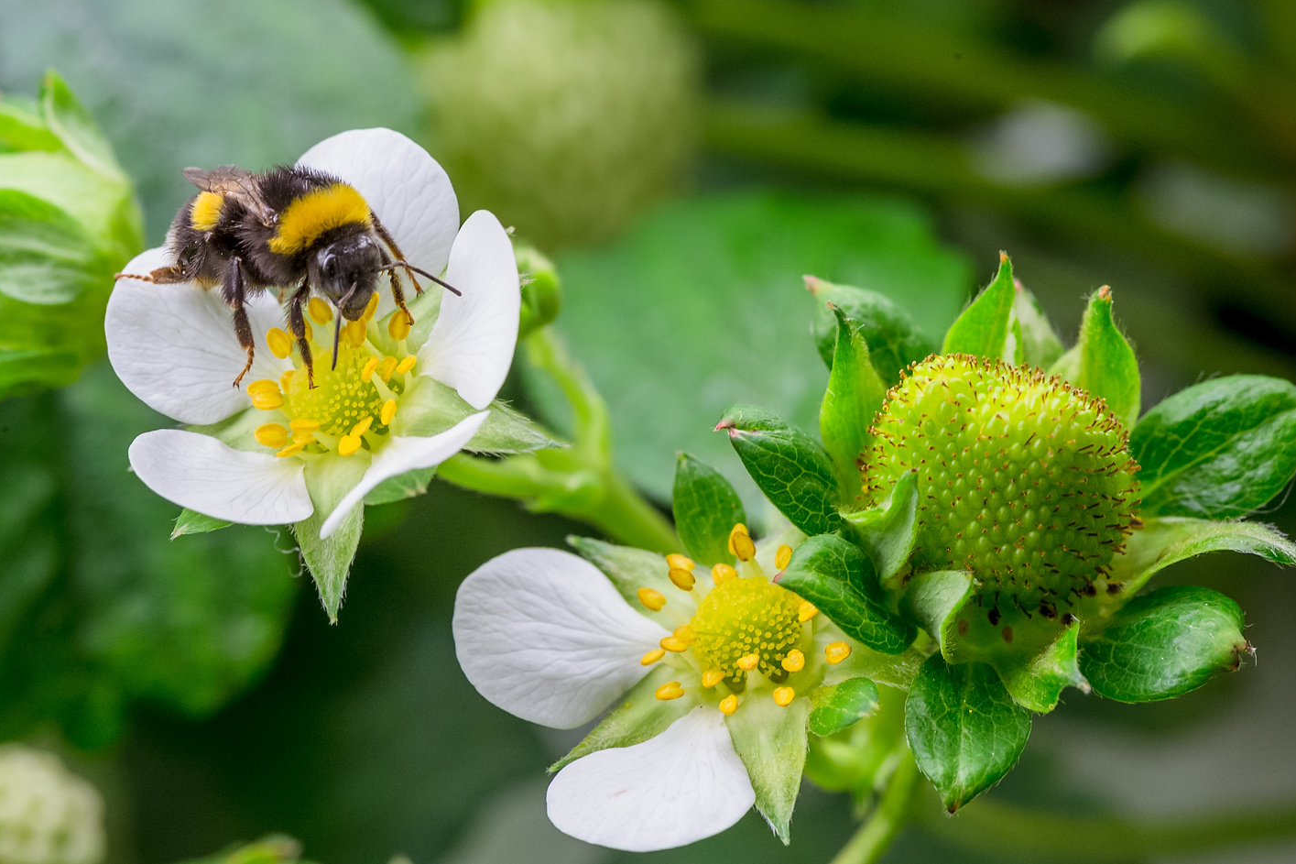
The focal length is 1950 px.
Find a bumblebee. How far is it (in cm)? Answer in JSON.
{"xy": [283, 248], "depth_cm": 11.1}
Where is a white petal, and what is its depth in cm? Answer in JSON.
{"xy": [549, 636], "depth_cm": 10.4}
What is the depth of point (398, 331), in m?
0.114
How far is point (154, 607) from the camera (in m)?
0.147
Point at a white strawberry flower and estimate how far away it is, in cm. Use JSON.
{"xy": [346, 400], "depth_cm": 11.2}
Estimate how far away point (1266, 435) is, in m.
0.104
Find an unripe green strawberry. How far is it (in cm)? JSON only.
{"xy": [1006, 477], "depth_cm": 10.0}
